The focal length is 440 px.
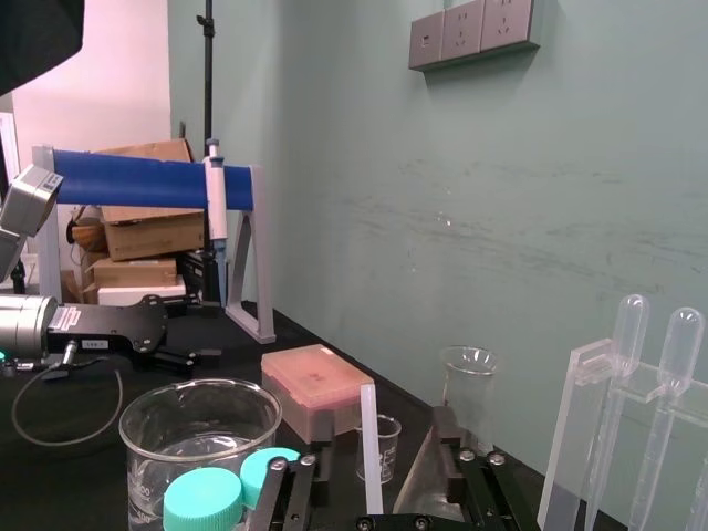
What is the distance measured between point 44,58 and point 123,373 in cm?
95.0

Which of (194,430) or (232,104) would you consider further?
(232,104)

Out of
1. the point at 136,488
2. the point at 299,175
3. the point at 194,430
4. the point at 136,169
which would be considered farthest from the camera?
the point at 299,175

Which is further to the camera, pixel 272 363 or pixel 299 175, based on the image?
pixel 299 175

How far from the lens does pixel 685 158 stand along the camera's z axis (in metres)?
0.530

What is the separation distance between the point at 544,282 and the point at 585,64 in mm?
325

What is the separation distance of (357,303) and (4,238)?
0.843 m

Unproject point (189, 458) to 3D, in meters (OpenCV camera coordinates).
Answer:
(-0.088, 0.097, 0.226)

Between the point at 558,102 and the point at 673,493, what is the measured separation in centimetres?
56.1

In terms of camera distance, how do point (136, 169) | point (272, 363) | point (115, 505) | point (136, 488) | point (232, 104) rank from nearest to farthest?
point (136, 488), point (115, 505), point (272, 363), point (136, 169), point (232, 104)

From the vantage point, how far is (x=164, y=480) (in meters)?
0.228

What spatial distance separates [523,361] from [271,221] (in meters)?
1.017

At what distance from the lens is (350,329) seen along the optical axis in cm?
115.6

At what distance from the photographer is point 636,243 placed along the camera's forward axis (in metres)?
0.581

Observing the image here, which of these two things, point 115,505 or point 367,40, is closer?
point 115,505

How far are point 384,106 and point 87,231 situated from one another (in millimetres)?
1593

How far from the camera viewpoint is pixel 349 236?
1129 mm

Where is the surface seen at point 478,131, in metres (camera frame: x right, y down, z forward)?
(0.215, -0.253, 0.777)

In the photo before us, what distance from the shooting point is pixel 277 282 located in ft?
4.910

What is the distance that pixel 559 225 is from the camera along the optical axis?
0.667 meters

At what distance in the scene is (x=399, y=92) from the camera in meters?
0.935

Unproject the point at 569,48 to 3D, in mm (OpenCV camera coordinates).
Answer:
(311, -331, 636)

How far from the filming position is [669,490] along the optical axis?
557 mm
